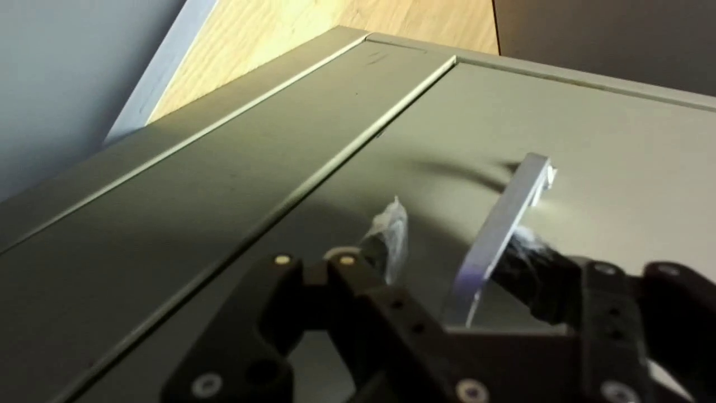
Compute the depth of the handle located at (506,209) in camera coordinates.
about 5.9 inches
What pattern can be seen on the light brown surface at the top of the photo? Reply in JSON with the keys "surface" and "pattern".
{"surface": "light brown surface", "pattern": "wood grain"}
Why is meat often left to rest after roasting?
So it keeps more of its juices
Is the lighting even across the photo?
No, the upper part is brighter while the lower part is dark and shadowed.
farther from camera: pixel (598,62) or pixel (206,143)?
pixel (598,62)
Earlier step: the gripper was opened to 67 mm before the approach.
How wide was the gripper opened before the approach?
The gripper was opened to 67 mm.
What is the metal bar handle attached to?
The handle is attached to the front of a grey panel that looks like a drawer or cabinet door.
